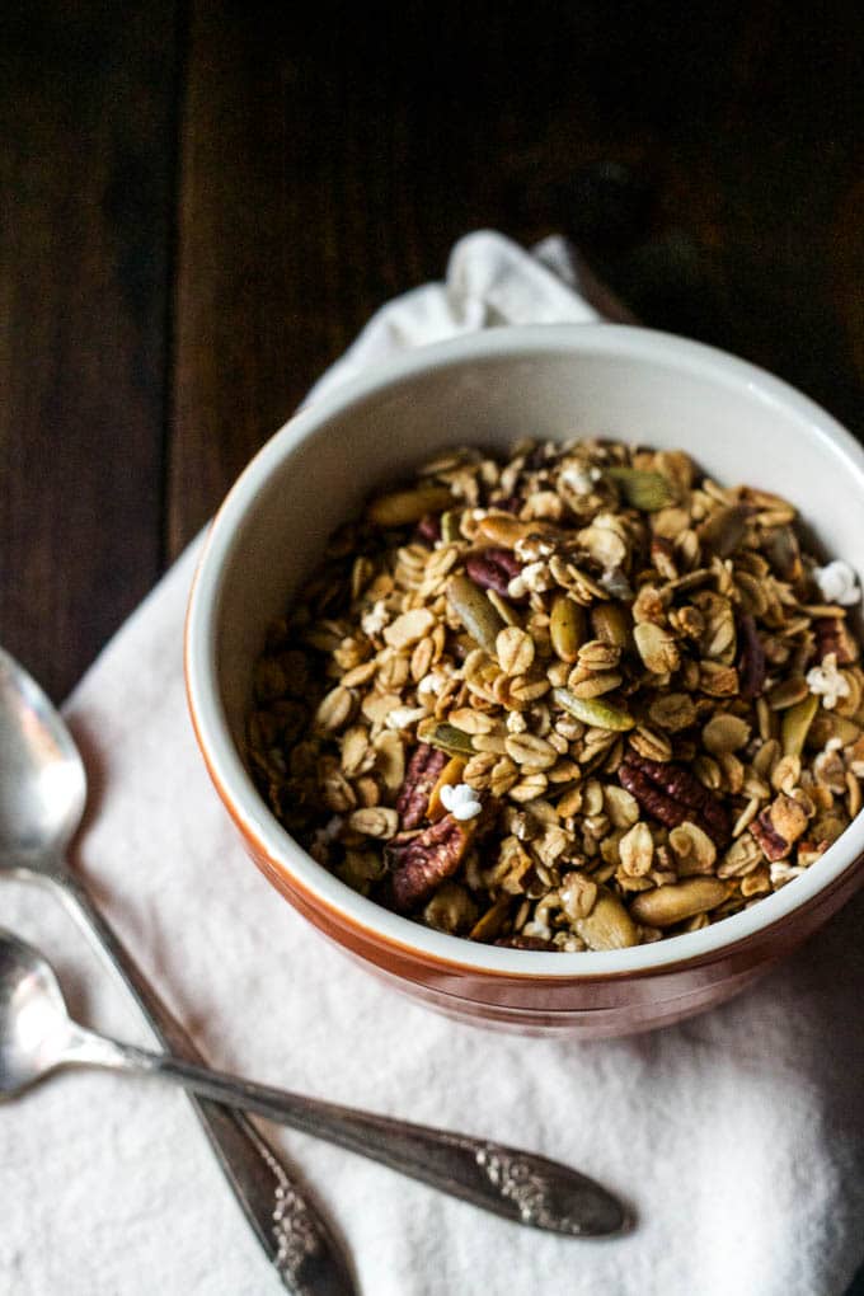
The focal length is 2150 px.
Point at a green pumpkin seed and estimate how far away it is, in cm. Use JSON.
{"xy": [408, 506], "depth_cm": 41.3}
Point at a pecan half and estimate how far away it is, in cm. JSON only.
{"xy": [674, 794], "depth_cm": 37.5}
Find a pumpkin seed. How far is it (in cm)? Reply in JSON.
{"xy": [677, 901], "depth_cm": 37.1}
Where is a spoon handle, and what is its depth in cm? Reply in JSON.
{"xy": [397, 1145], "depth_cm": 40.0}
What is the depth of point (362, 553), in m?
0.416
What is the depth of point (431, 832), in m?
0.374
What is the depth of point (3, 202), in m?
0.522
